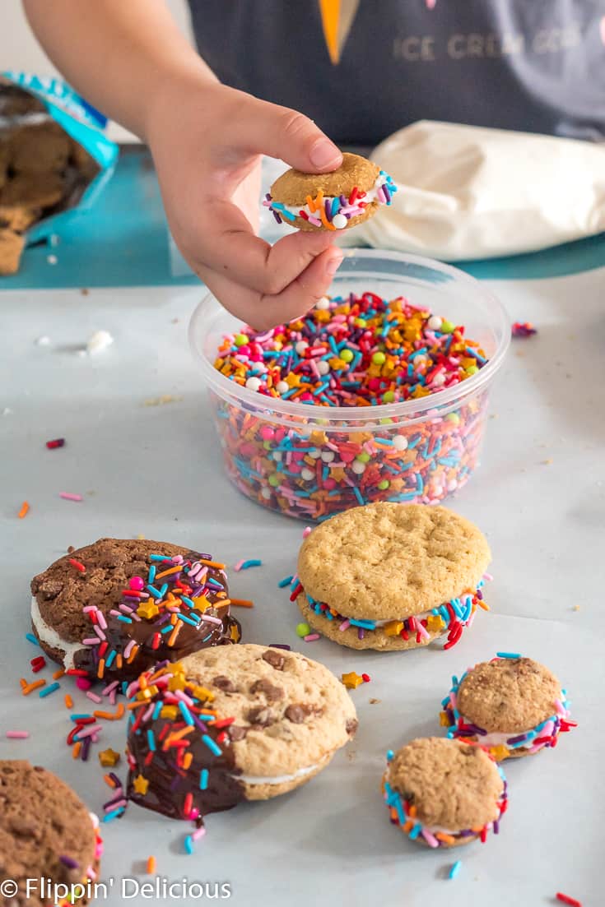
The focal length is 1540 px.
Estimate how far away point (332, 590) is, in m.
0.50
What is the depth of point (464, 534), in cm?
52.4
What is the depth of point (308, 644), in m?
0.51
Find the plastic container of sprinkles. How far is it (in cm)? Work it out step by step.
Location: (358, 437)
Edge pixels: (227, 472), (508, 333)
Apparent size = sqrt((508 - 227)^2 + (472 - 333)^2) = 313 px
True size: about 11.3 cm
Depth = focal length * true size / apparent size = 1540 * 11.3 / 313 = 55.6 cm
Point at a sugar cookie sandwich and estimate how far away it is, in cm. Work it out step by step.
Location: (393, 575)
Edge pixels: (295, 586), (487, 564)
Apparent size = sqrt((487 - 295)^2 + (586 - 564)^2) = 193 px
True size: about 6.4 cm
Depth = focal length * true size / apparent size = 1540 * 6.4 / 193 = 51.1 cm
